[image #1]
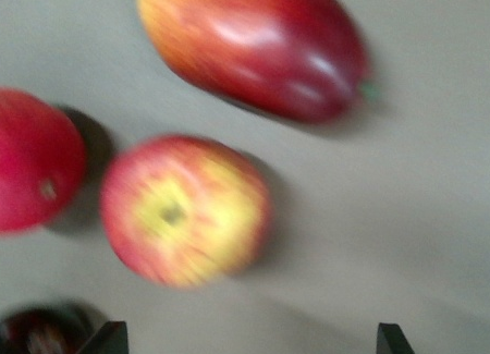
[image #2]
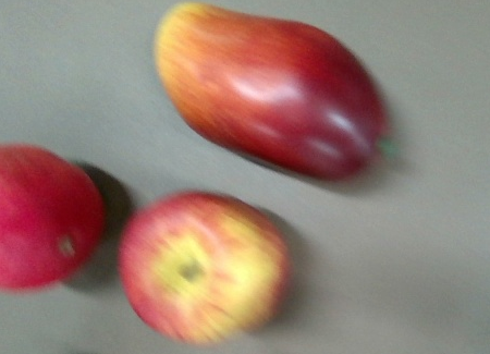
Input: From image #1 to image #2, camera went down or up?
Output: up
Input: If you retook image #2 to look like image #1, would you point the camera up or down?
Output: down
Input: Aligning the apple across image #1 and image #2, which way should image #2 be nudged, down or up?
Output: up
